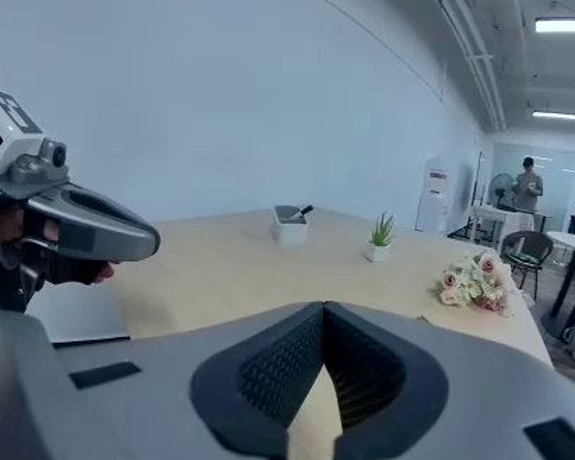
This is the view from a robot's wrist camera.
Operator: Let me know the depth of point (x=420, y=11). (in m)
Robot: approx. 1.400 m
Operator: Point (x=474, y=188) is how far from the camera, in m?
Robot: approx. 3.109 m
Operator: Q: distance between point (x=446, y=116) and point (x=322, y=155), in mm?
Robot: approx. 2578 mm
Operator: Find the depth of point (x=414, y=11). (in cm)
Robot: approx. 135.9 cm
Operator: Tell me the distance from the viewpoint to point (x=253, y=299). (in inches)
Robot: approx. 14.4 in
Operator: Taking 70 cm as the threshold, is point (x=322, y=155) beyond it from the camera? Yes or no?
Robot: yes
